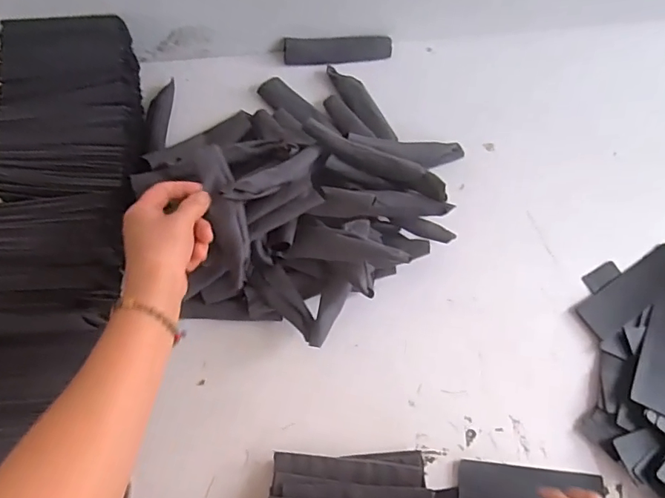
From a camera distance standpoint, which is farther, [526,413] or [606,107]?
[606,107]

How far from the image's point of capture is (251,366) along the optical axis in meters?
0.575

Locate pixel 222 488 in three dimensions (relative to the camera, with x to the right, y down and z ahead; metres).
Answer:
(-0.119, 0.259, 0.528)

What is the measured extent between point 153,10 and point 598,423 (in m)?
0.874

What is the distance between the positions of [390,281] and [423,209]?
0.098 meters

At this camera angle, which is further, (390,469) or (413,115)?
(413,115)

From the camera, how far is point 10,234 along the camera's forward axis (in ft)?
1.816

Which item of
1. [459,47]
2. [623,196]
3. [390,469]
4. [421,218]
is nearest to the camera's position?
[390,469]

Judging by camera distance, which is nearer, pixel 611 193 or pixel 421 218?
pixel 421 218

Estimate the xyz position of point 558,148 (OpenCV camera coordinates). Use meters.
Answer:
(0.298, -0.133, 0.646)

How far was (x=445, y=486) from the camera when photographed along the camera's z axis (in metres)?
0.519

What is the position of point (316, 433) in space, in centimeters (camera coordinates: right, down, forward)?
(-1.8, 20.3, 53.9)

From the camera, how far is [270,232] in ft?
1.754

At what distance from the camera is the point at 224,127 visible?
0.673 m

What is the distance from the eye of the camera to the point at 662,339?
0.550 meters

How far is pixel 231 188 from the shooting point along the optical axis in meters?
0.493

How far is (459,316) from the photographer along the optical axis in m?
0.577

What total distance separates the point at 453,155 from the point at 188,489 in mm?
504

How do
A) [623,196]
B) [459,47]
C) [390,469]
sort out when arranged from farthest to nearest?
[459,47] → [623,196] → [390,469]

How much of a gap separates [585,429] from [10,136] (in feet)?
2.437

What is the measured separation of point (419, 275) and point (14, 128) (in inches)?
20.54

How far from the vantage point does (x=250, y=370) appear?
574 mm

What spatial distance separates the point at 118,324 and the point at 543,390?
1.470ft
